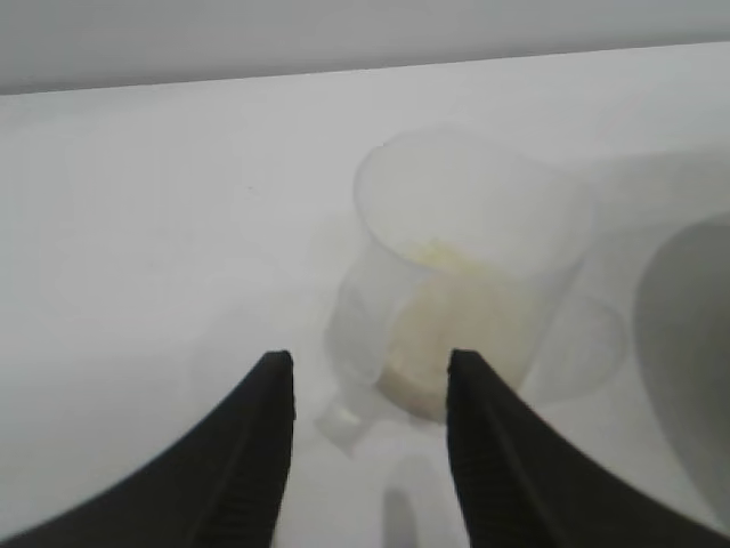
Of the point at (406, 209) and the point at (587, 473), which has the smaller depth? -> The point at (587, 473) sits closer.
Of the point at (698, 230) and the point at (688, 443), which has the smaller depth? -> The point at (688, 443) sits closer.
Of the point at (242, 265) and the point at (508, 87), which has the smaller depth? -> The point at (242, 265) sits closer.
